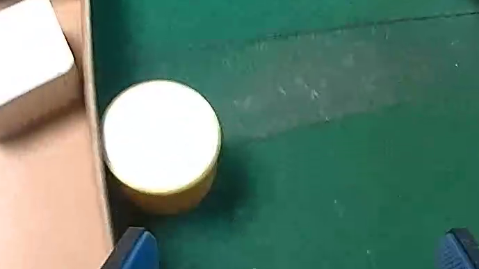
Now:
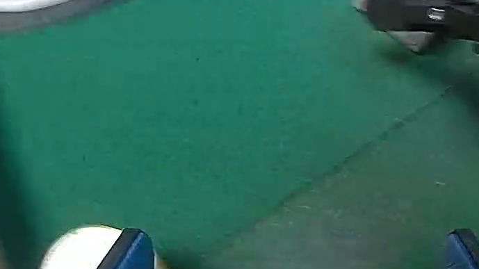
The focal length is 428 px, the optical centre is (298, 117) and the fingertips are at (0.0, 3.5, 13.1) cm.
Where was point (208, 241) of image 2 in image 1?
[262, 38]
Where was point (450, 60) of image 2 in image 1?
out of view
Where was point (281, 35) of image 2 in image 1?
out of view
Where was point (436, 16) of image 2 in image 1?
out of view
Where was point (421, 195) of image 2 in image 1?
[438, 66]
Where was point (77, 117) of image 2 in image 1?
out of view
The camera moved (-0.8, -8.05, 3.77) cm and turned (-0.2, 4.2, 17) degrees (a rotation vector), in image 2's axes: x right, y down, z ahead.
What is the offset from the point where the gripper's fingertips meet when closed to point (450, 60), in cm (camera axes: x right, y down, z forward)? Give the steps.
Same point in image 1: out of view, so can't triangulate
Depth by eye: about 22.6 cm
Right of the camera: about 8.4 cm
Down from the camera: about -3.2 cm
Offset = (right, down, depth) - fingertips = (8.4, -3.2, 22.6) - (0.0, 3.5, 13.1) = (8.4, -6.7, 9.5) cm
Between the fingers? no
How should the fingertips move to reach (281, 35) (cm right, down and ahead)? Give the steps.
Same point in image 1: out of view, so can't triangulate
Depth by eye: about 21.9 cm
Right of the camera = (x - centre x) * depth / focal length = (281 - 298) * 21.9 / 428 = -0.9 cm
Down from the camera = (y - centre y) * depth / focal length = (35 - 117) * 21.9 / 428 = -4.2 cm
Offset = (right, down, depth) - fingertips = (-0.9, -4.2, 21.9) - (0.0, 3.5, 13.1) = (-0.9, -7.7, 8.8) cm
Between the fingers? no
